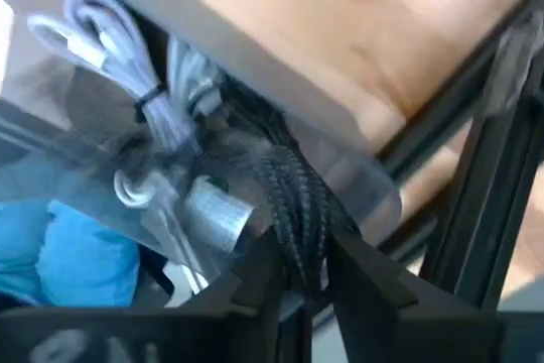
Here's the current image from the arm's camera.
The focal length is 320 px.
The separation between the fingertips and the white-grey coil near x=151, y=96 measures 11.5 centimetres.
